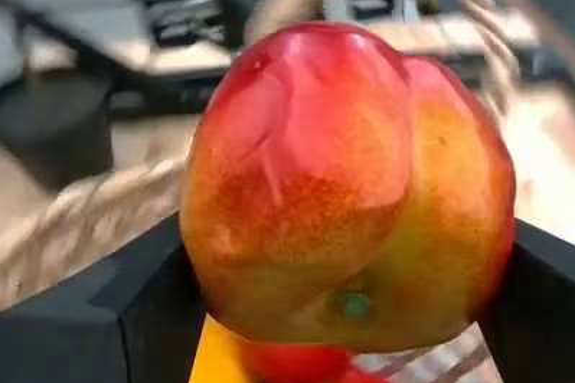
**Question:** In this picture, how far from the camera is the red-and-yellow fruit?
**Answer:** I'd estimate 7.2 cm.

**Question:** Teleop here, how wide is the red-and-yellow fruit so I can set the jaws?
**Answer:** Around 5.6 cm across.

